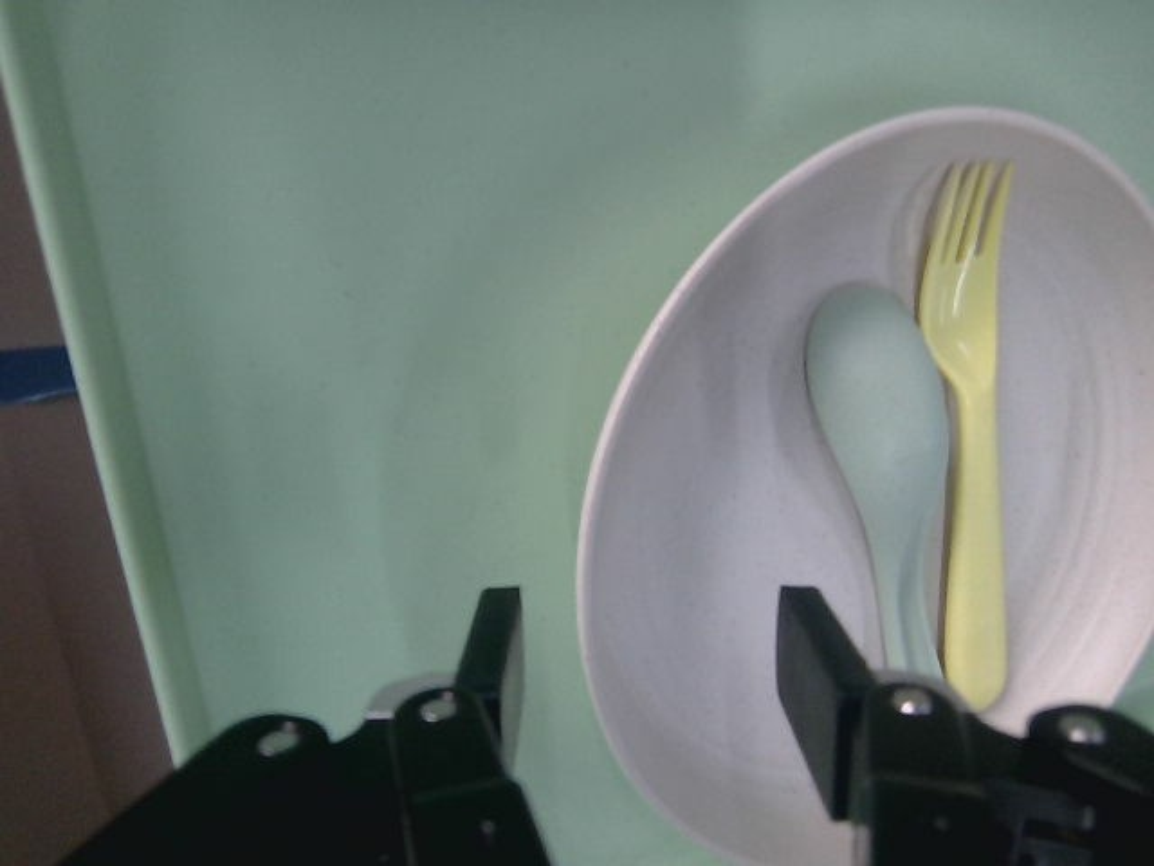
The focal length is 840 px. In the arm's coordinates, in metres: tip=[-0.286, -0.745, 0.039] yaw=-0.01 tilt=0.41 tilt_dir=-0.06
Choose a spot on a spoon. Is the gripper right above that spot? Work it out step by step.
Spoon: pixel (871, 374)
Where the gripper would land: (596, 582)
Error right in the picture ≈ 0.069 m
Error up in the picture ≈ 0.041 m
Picture right, in the arm's axes = (cos(yaw), sin(yaw)) = (cos(-0.01), sin(-0.01)) = (1.000, -0.010)
Picture up, in the arm's axes = (-sin(yaw), cos(yaw)) = (0.010, 1.000)
Move = error right · picture right + error up · picture up = 0.069 · (1.000, -0.010) + 0.041 · (0.010, 1.000) = (0.069, 0.040) m
Target = tip + move = (-0.286, -0.745) + (0.069, 0.040) = (-0.217, -0.705) m
Distance to move = √(0.069² + 0.040²) = 0.080 m
Lined up (within 0.02 m)? 0.080 ≥ 0.02, so no
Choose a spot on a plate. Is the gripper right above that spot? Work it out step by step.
Plate: pixel (718, 504)
Where the gripper would land: (596, 582)
Error right in the picture ≈ 0.034 m
Error up in the picture ≈ 0.010 m
Picture right, in the arm's axes = (cos(yaw), sin(yaw)) = (cos(-0.01), sin(-0.01)) = (1.000, -0.010)
Picture up, in the arm's axes = (-sin(yaw), cos(yaw)) = (0.010, 1.000)
Move = error right · picture right + error up · picture up = 0.034 · (1.000, -0.010) + 0.010 · (0.010, 1.000) = (0.034, 0.010) m
Target = tip + move = (-0.286, -0.745) + (0.034, 0.010) = (-0.252, -0.735) m
Distance to move = √(0.034² + 0.010²) = 0.035 m
Lined up (within 0.02 m)? 0.035 ≥ 0.02, so no
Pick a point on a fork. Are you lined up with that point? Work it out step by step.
Fork: pixel (960, 278)
Where the gripper would land: (596, 582)
Error right in the picture ≈ 0.101 m
Error up in the picture ≈ 0.061 m
Picture right, in the arm's axes = (cos(yaw), sin(yaw)) = (cos(-0.01), sin(-0.01)) = (1.000, -0.010)
Picture up, in the arm's axes = (-sin(yaw), cos(yaw)) = (0.010, 1.000)
Move = error right · picture right + error up · picture up = 0.101 · (1.000, -0.010) + 0.061 · (0.010, 1.000) = (0.102, 0.060) m
Target = tip + move = (-0.286, -0.745) + (0.102, 0.060) = (-0.184, -0.685) m
Distance to move = √(0.102² + 0.060²) = 0.118 m
Lined up (within 0.02 m)? 0.118 ≥ 0.02, so no
